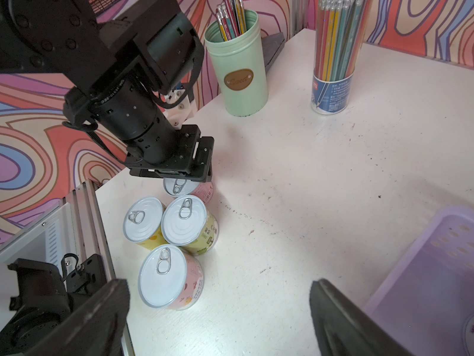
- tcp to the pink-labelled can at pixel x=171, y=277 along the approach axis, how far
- 11.7 centimeters
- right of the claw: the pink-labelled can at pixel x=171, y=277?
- no
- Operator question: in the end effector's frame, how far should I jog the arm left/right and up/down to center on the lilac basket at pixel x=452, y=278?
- right 26.3 centimeters, then down 11.1 centimeters
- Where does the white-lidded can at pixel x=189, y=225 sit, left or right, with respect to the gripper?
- left
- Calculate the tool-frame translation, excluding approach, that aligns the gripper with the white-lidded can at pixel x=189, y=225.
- left 5.1 centimeters, then down 10.4 centimeters
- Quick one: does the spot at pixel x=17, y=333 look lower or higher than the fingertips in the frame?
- lower
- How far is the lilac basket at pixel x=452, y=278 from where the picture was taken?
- 22.8 centimeters
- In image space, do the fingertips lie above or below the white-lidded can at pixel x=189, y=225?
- below
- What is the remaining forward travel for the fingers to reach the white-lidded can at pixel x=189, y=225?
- 17.2 centimeters
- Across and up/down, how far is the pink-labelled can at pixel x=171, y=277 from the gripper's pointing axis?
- left 6.8 centimeters, then down 14.0 centimeters
